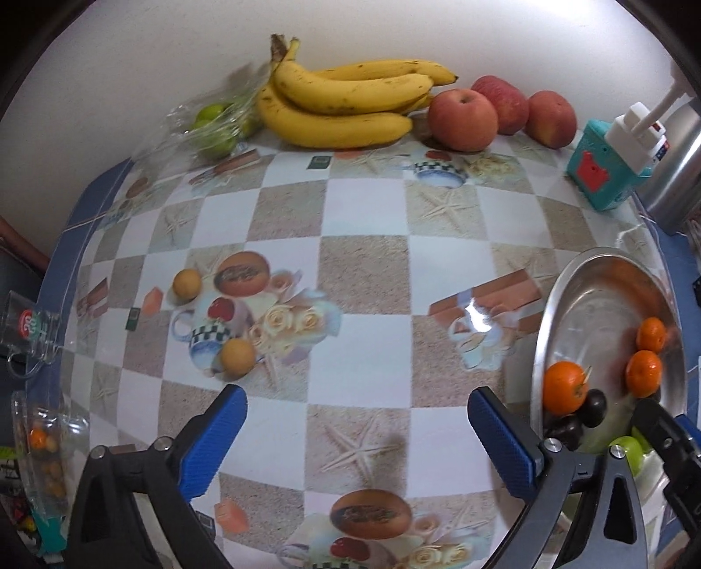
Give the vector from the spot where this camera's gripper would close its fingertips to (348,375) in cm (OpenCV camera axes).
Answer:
(-0.4, 0.8, 3.9)

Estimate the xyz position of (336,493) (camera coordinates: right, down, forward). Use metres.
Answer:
(-0.012, 0.119, 0.144)

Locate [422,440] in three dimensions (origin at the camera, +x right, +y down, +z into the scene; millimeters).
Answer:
(42, 83, 151)

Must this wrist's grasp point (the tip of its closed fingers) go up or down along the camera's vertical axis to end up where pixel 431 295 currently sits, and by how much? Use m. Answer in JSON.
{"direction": "up", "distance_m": 0.043}

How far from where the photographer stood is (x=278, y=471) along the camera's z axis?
5.94 inches

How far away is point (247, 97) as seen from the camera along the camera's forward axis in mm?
249

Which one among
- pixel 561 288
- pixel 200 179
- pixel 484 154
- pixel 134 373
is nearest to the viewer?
pixel 561 288

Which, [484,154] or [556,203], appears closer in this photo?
[556,203]

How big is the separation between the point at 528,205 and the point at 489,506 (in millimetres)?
250

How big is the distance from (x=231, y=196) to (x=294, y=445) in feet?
0.75

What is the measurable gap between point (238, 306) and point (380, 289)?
10.8cm

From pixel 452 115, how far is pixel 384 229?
0.444 feet

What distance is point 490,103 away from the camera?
180 mm

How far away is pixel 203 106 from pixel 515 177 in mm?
426

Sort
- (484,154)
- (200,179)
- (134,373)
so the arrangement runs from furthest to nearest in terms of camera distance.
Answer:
1. (200,179)
2. (484,154)
3. (134,373)

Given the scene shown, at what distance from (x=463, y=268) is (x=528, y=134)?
252 mm

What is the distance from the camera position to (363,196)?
21.1 cm

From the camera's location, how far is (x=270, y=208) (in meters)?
0.22

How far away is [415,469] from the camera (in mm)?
145

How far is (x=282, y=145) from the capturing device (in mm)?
256

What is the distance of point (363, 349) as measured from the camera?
17.4 centimetres

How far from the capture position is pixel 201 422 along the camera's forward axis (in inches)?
3.03

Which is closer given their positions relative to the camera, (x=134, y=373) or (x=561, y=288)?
(x=561, y=288)

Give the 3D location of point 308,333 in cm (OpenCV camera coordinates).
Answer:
(-3.1, 1.7, 18.1)

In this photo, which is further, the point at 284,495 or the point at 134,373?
the point at 134,373

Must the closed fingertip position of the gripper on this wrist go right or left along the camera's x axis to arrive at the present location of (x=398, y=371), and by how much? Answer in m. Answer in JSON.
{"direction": "right", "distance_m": 0.028}

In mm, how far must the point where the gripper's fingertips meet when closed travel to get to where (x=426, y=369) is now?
58
